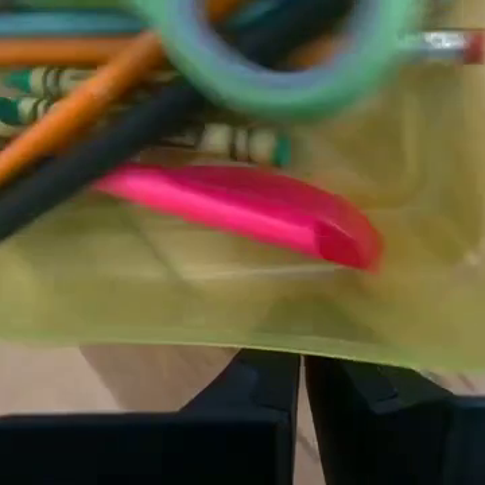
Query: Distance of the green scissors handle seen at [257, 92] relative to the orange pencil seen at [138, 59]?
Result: around 3 cm
